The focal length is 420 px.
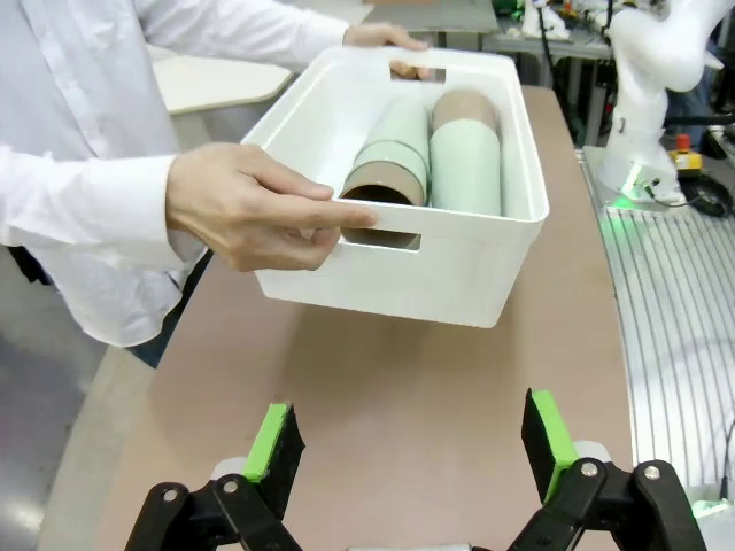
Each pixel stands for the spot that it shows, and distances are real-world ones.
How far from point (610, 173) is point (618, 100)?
174 millimetres

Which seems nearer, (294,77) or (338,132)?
(338,132)

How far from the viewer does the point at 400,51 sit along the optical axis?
0.49 metres

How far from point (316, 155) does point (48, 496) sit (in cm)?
178.5

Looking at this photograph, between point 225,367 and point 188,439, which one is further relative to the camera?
point 225,367

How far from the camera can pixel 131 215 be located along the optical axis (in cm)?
25.8

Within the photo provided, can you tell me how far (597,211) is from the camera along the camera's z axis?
0.80m

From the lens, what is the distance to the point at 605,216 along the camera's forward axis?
0.78m

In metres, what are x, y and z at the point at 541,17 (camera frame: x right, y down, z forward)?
(0.782, -1.199, 1.501)

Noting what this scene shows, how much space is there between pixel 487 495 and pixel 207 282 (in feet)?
1.59

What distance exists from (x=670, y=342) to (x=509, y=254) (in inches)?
20.41

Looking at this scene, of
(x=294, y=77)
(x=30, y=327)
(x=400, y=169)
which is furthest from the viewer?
(x=30, y=327)

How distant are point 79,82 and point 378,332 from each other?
50.5 centimetres

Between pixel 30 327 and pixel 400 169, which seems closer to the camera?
pixel 400 169

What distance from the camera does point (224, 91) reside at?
3.699 feet

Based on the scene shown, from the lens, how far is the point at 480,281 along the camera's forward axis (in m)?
0.32

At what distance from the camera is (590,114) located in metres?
1.87

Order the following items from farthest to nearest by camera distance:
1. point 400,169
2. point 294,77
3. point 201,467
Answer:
1. point 294,77
2. point 201,467
3. point 400,169

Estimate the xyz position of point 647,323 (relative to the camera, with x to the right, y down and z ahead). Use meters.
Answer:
(0.485, 0.069, 0.612)

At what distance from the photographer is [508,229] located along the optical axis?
10.79 inches

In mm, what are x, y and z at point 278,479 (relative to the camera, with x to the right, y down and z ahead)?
(-25, 54, 105)

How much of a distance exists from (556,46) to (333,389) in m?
1.87

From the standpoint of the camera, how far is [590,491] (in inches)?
3.00
